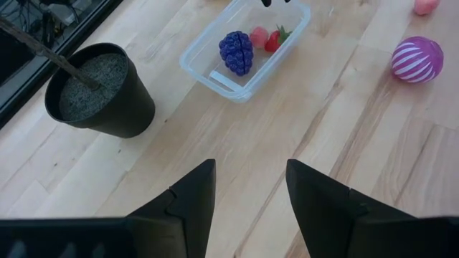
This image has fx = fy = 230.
I'm curious, is the purple bumpy fruit at [237, 49] narrower than 2cm?
[a] Yes [b] No
b
camera frame: the location of the small red toy strawberry at [277, 36] relative to the purple bumpy fruit at [237, 49], as left/right, up/down, forward/back distances?
[a] right: 5.9cm, down: 2.1cm and forward: 1.0cm [b] right: 5.9cm, up: 2.1cm and forward: 1.0cm [c] left: 5.9cm, down: 2.1cm and forward: 1.0cm [d] left: 5.9cm, up: 2.1cm and forward: 1.0cm
b
